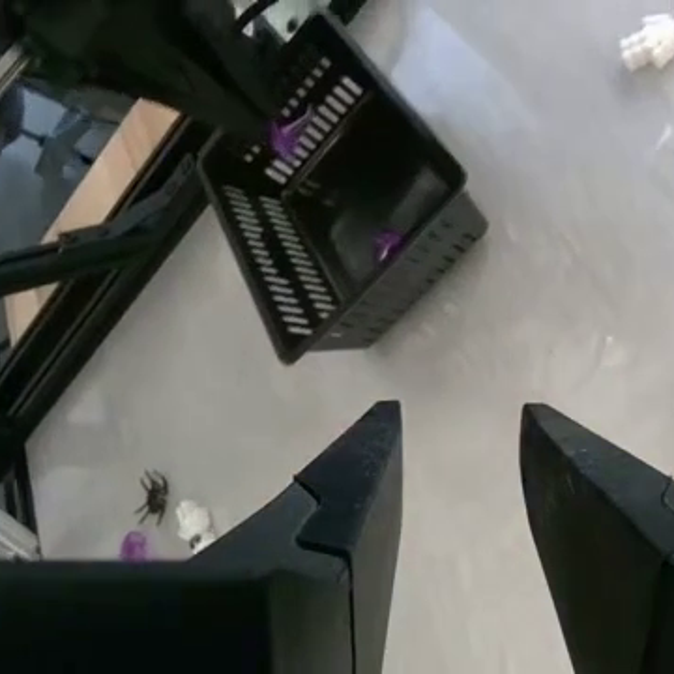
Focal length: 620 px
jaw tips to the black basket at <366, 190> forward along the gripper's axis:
246 mm
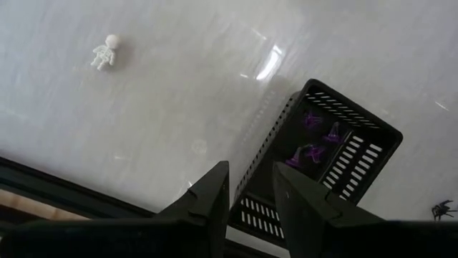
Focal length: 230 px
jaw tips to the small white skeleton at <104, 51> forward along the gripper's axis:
130 mm
